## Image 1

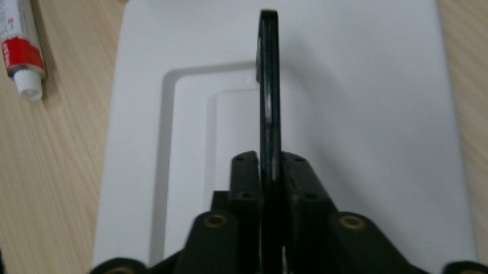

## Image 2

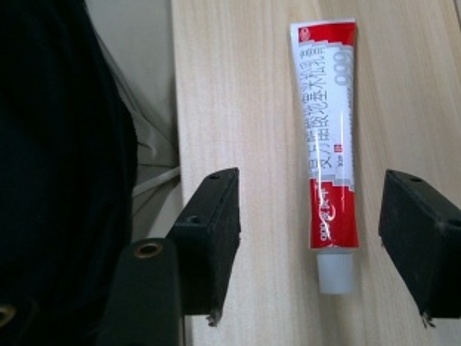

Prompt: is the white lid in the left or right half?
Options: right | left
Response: right

